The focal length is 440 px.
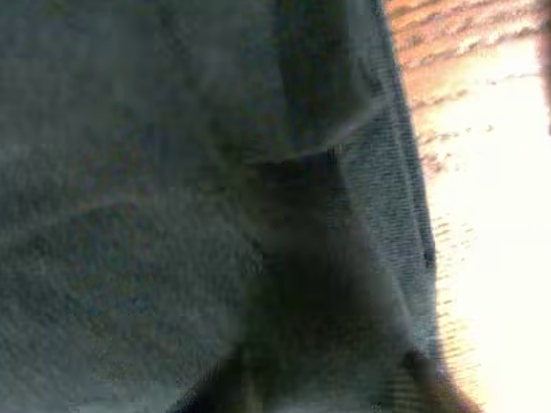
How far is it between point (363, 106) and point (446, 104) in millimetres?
15

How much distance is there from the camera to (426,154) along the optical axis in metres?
0.07

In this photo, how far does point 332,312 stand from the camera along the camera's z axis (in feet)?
0.28

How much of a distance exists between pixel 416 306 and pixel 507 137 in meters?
0.04

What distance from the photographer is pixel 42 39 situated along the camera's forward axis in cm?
6.5

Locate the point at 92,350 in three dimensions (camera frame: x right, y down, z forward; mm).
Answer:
(-37, 29, 93)

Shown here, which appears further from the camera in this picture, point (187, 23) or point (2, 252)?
point (2, 252)

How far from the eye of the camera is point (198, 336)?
0.09m

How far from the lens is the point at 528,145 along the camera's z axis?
0.07 m

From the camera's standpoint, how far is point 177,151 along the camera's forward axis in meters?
0.07

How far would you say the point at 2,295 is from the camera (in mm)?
88

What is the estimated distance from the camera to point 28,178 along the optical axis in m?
0.08

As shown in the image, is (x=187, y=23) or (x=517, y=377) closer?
(x=187, y=23)

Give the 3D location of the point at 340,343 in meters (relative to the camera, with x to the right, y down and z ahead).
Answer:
(0.013, 0.028, 0.088)

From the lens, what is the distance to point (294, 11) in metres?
0.06

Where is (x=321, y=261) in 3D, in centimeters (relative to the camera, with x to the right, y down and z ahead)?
(0.9, 1.0, 7.9)

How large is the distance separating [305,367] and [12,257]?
59 mm

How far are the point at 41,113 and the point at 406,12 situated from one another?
2.25 inches

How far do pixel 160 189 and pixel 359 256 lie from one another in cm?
3.6

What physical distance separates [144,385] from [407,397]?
0.06m
